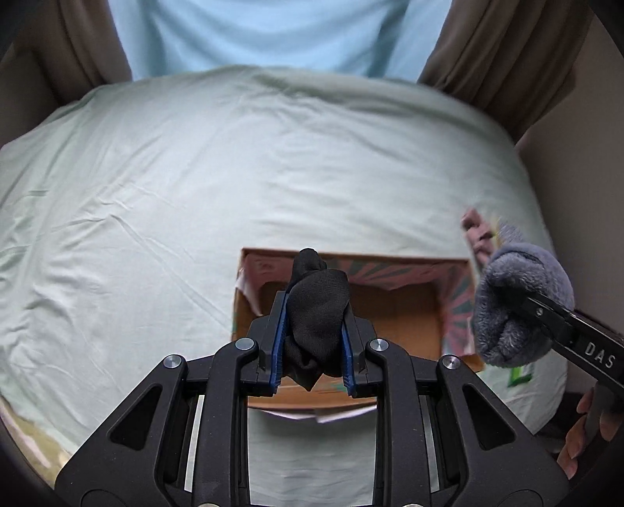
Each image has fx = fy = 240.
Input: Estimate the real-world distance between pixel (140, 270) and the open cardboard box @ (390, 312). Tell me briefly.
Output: The distance of pixel (140, 270) from the open cardboard box @ (390, 312) is about 41.1 cm.
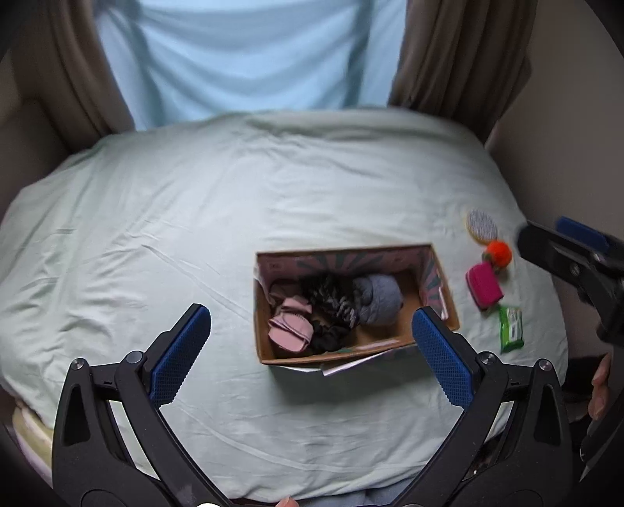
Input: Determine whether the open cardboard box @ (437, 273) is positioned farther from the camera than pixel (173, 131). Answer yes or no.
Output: no
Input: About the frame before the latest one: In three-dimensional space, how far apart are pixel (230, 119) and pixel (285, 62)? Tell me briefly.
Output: The 3D distance between pixel (230, 119) and pixel (285, 62) comes to 41.1 cm.
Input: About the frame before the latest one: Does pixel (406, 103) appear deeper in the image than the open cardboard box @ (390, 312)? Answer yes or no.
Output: yes
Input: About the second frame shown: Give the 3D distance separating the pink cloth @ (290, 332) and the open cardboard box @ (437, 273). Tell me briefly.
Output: The pink cloth @ (290, 332) and the open cardboard box @ (437, 273) sit about 27.5 cm from each other.
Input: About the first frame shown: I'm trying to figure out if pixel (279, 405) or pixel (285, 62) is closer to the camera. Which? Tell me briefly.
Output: In the comparison between pixel (279, 405) and pixel (285, 62), the closer to the camera is pixel (279, 405).
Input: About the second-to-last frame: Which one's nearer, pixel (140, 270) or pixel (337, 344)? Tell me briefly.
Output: In the comparison between pixel (140, 270) and pixel (337, 344), the closer to the camera is pixel (337, 344).
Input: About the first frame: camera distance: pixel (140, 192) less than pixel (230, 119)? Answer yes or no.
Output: yes
